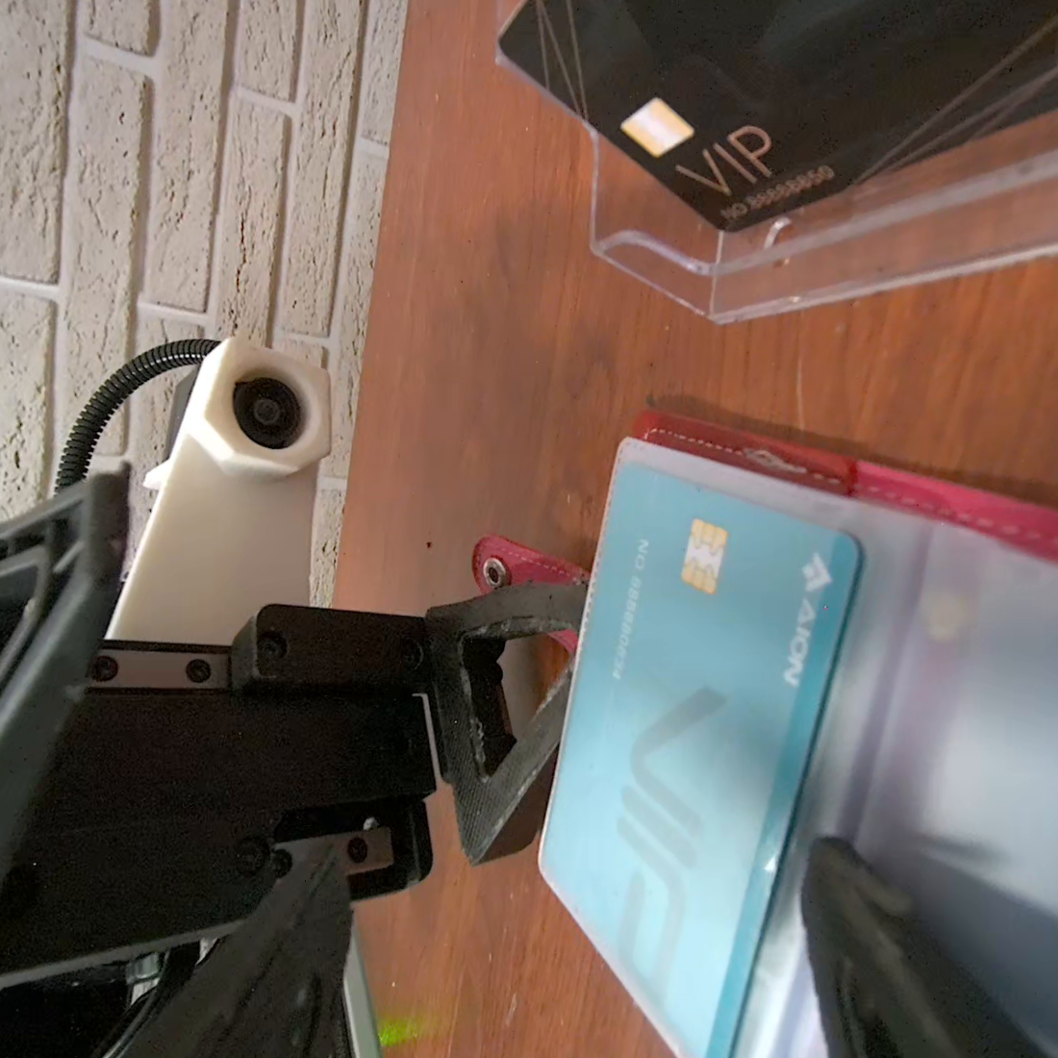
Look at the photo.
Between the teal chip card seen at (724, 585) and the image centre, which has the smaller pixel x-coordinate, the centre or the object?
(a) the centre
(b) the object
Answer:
a
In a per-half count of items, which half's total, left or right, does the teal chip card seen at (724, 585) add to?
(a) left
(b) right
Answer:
b
